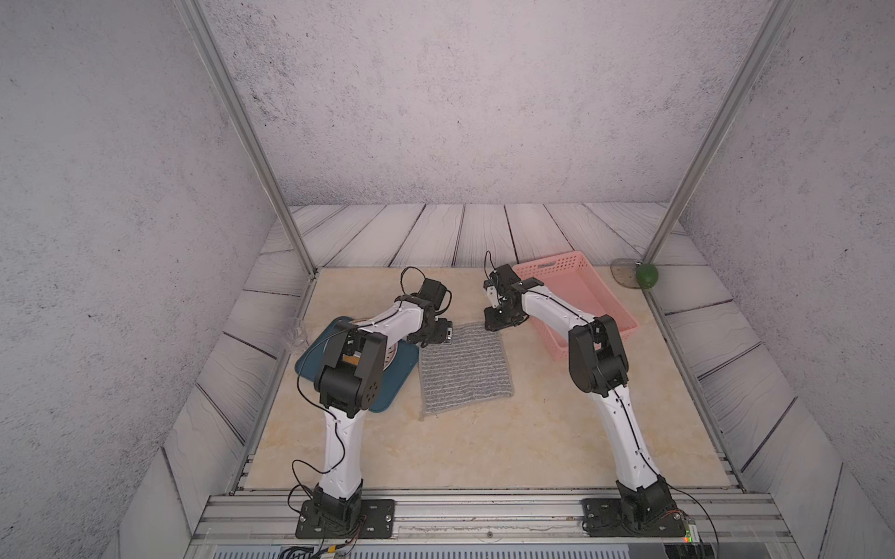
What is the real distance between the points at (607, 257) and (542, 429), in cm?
67.5
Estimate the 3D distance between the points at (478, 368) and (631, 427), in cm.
42.5
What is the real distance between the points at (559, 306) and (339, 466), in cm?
50.9
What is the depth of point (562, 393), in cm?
93.9
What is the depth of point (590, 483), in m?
0.798
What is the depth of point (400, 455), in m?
0.838
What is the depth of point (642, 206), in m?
1.088
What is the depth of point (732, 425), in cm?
88.2
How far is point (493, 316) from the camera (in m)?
0.974
